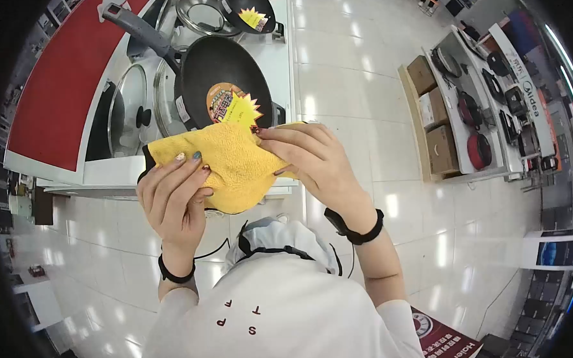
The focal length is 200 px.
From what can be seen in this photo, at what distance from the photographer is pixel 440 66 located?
4.394ft

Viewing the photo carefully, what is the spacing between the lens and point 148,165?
196 millimetres

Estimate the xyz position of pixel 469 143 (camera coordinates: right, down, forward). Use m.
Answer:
(1.659, -0.327, 1.193)

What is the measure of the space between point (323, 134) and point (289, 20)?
91.0 centimetres

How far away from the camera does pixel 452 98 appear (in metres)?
1.276

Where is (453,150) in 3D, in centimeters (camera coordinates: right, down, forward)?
(150.6, -25.8, 130.6)

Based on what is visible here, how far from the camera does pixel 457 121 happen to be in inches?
48.97

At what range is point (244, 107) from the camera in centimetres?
55.3

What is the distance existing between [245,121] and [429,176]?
6.444 feet

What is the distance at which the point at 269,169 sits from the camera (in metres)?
0.205

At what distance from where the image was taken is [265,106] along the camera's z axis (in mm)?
583

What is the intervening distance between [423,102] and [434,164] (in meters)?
0.694

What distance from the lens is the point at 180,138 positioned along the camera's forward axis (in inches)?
7.89

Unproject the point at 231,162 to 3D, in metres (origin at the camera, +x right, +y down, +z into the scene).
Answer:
(-0.055, -0.017, 0.193)

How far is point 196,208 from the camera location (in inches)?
8.32

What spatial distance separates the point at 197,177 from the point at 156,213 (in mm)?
64
